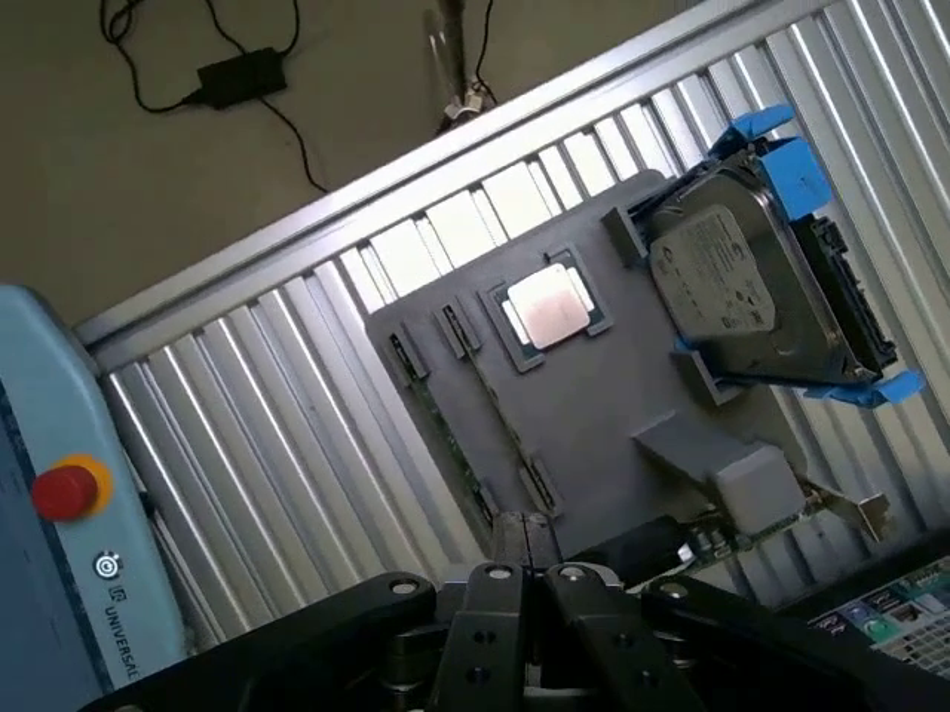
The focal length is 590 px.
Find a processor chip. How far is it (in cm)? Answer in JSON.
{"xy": [549, 304], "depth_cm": 34.9}
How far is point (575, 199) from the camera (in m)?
0.368
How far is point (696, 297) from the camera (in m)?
0.309
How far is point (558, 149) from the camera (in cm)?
36.9
